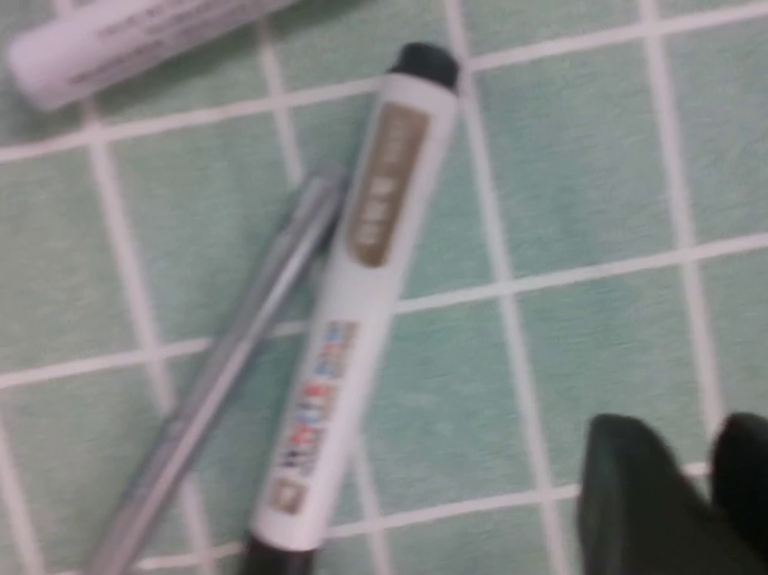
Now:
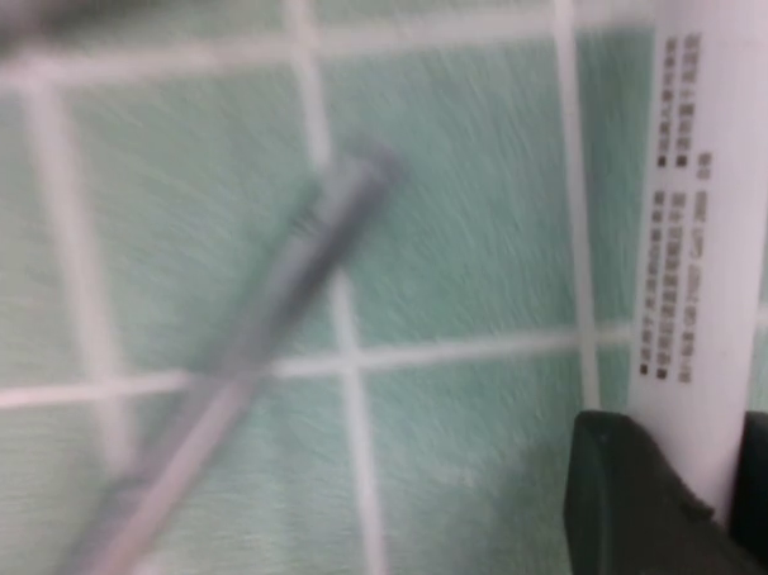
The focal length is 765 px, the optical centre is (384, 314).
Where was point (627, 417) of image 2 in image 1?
on the gripper
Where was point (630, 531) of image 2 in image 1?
on the gripper
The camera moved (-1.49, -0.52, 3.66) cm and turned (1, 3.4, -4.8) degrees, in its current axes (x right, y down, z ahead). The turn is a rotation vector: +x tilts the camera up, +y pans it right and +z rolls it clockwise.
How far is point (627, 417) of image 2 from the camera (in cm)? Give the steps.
In image 1: it moves with the camera, so can't triangulate
Estimated depth ≈ 11.1 cm
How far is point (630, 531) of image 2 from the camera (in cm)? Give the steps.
In image 1: it moves with the camera, so can't triangulate
Estimated depth ≈ 7.8 cm
